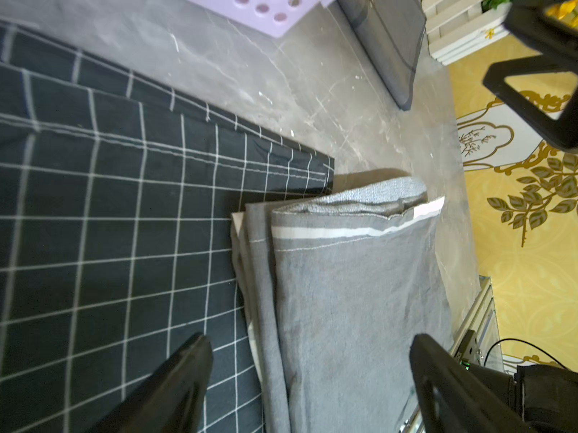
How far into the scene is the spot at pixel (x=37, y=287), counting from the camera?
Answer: The camera is 9.7 cm from the spot at pixel (x=37, y=287).
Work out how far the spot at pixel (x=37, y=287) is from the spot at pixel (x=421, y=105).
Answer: Around 46.2 cm, point to point.
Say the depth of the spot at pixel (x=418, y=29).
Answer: Maybe 35.5 cm.
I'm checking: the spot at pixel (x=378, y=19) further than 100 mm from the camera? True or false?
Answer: true
